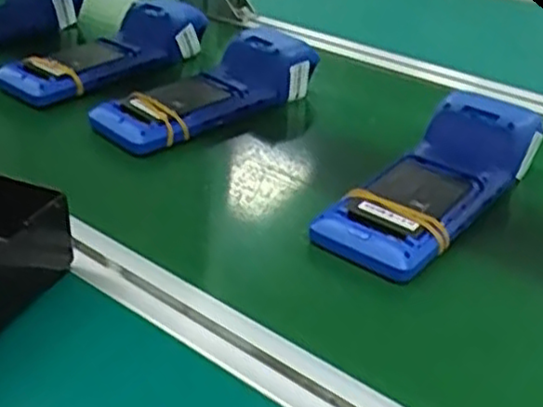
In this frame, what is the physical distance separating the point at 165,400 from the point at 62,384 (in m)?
0.056

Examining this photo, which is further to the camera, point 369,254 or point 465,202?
point 465,202

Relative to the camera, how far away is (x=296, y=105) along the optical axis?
28.61 inches

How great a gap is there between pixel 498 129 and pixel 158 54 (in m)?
0.374

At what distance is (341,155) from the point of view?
809 mm

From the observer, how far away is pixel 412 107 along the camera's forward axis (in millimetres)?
817

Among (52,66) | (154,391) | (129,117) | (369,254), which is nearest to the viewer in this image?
(154,391)

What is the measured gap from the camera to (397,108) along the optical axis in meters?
0.810

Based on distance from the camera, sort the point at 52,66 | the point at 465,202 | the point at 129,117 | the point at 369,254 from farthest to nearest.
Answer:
the point at 52,66 > the point at 129,117 > the point at 465,202 > the point at 369,254

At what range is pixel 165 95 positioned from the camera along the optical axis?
2.256ft

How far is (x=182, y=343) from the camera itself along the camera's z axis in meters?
0.413

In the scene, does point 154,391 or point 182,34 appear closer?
point 154,391

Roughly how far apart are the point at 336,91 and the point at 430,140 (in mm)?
178

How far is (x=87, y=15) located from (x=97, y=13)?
0.025 meters

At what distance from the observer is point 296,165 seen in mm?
619

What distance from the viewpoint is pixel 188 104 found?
66.1 centimetres

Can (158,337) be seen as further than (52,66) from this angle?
No

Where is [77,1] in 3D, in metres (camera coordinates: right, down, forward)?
(-0.244, -0.254, 0.902)

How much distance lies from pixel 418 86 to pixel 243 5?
0.259m

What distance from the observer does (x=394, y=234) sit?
0.499 m

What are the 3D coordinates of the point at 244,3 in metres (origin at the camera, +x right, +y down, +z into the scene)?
(-0.035, -0.254, 0.920)

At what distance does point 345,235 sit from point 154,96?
0.924ft

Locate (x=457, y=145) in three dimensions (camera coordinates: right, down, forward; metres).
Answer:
(0.149, -0.046, 0.586)
